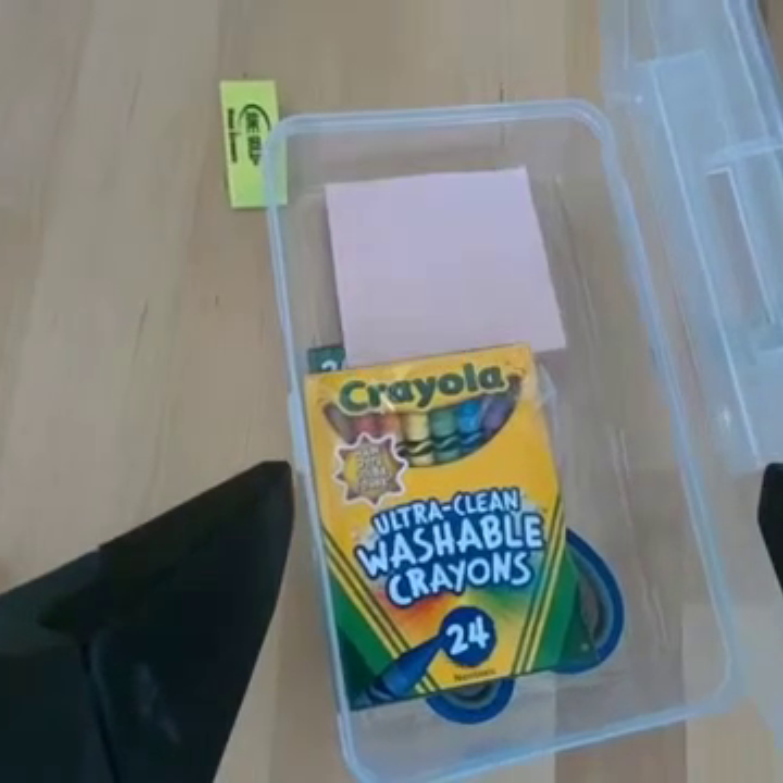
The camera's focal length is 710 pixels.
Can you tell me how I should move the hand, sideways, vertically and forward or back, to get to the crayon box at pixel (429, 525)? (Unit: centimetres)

1.7 to the left / 5.4 down / 8.3 forward

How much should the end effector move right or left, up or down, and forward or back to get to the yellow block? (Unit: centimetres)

8.8 to the left / 6.1 up / 19.3 forward

